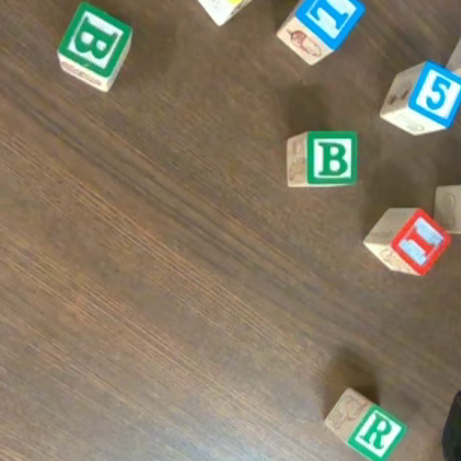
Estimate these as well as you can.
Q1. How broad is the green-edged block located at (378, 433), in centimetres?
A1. 2.7 centimetres

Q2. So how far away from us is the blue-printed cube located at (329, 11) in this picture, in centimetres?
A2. 27.0 centimetres

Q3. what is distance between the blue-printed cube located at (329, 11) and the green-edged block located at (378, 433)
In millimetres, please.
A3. 250 millimetres

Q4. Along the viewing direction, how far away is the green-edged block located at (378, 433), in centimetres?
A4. 29.9 centimetres

